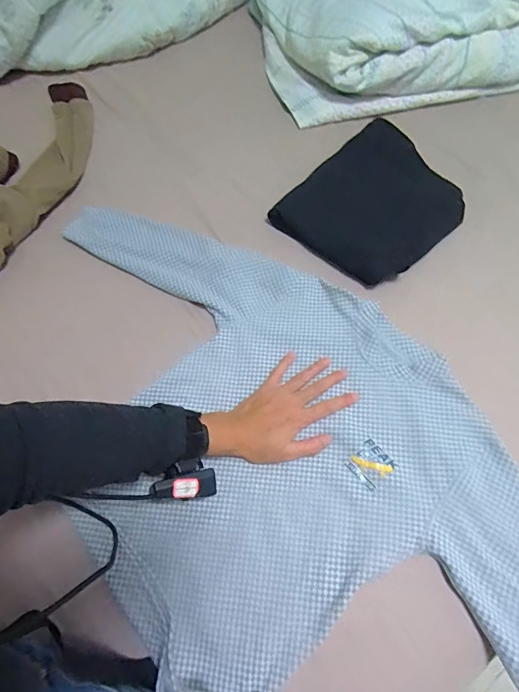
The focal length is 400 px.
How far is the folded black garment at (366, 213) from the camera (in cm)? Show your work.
Opposite edges: (296, 241), (412, 142)
Actual size ~ 23.9 cm
Size in the image = sqrt((412 - 296)**2 + (241 - 142)**2) = 153 px
Depth = focal length * actual size / size in the image = 400 * 23.9 / 153 = 62.5 cm
